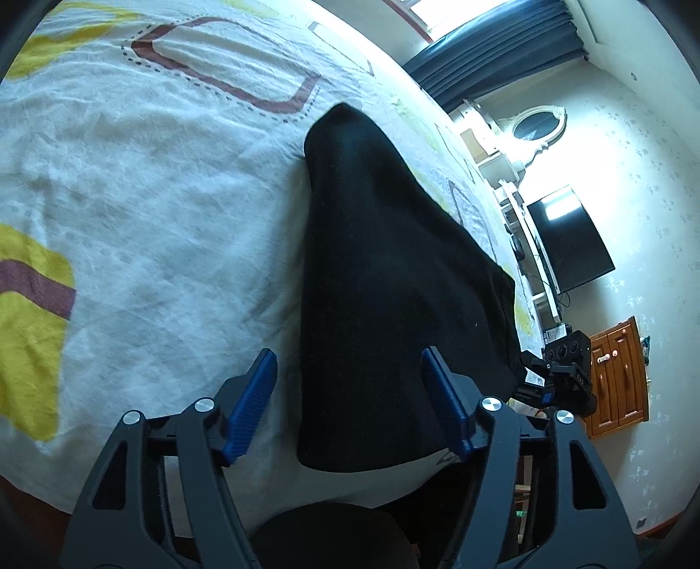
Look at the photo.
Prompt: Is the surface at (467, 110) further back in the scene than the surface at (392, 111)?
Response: Yes

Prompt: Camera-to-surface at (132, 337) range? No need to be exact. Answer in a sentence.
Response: The surface at (132, 337) sits about 8cm away.

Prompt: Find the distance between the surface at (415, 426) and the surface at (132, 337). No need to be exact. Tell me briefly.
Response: Straight line: 14cm.

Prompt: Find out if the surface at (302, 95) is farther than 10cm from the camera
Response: Yes

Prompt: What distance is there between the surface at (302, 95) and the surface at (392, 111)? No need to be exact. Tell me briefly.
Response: Around 32cm, point to point.

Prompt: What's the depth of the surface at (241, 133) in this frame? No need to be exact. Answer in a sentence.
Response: It's 16cm away.

